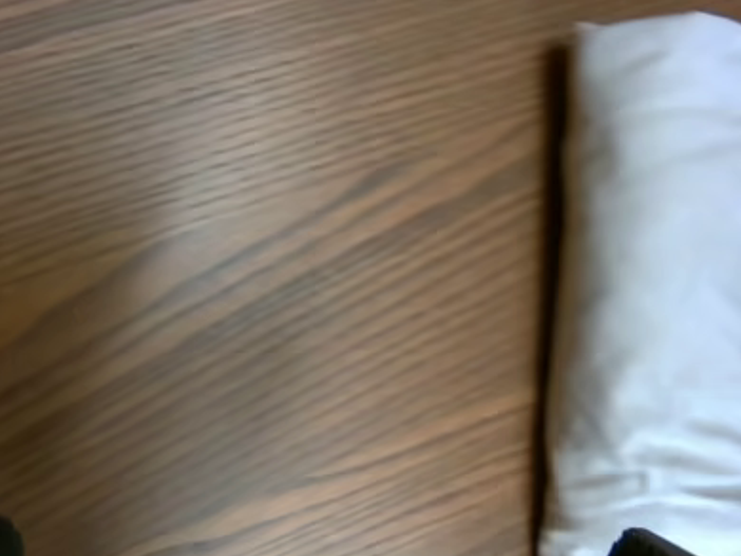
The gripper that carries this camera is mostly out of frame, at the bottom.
### Robot, how far forward along the gripper's axis is the cloth at (740, 302) from your fingertips? In centimeters, please. Roughly is fine. Digits only.
20

### What's the sideways correction so the jaws line up with the cloth at (740, 302)? In centimeters, please. Roughly is fine. Digits only. Positive means left.
-20

